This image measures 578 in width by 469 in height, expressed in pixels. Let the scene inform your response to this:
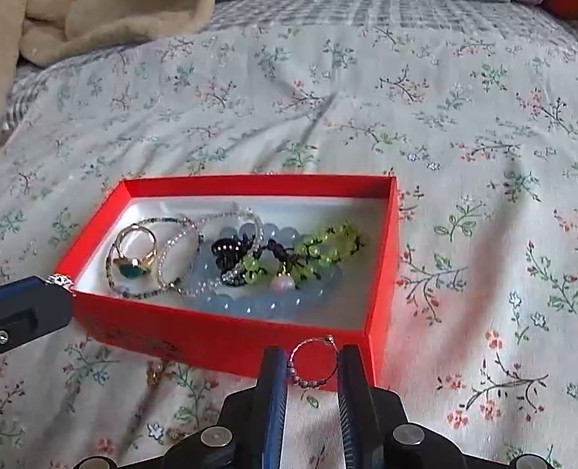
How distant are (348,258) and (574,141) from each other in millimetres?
297

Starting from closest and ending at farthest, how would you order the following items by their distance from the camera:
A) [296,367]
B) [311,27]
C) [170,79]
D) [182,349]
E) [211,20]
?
[296,367]
[182,349]
[311,27]
[170,79]
[211,20]

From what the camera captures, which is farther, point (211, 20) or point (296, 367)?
point (211, 20)

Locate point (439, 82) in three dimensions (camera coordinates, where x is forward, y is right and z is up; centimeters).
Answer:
(39.5, 16.1, 16.8)

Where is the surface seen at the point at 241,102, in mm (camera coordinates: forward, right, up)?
(458, -58, 156)

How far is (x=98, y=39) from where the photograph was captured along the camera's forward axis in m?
0.63

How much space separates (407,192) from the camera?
0.27 meters

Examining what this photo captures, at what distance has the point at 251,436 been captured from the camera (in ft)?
0.25

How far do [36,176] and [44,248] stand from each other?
5.76 inches

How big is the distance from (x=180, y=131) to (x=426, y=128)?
0.835ft

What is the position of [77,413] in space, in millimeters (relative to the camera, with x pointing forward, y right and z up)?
(197, -127, -103)

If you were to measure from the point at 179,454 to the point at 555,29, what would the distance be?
696 millimetres

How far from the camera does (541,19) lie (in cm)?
51.6

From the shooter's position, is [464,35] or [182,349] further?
[464,35]

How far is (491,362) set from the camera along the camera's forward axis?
0.564 feet

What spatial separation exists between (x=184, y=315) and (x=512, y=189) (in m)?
0.23

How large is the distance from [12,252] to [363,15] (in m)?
0.52

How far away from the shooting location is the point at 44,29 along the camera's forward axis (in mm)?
823

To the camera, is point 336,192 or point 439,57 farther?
point 439,57

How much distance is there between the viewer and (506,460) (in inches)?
5.44

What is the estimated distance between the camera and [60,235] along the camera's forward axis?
31.3 cm

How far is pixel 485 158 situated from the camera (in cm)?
28.4

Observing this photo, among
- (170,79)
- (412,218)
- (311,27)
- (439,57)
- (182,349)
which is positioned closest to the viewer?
(182,349)
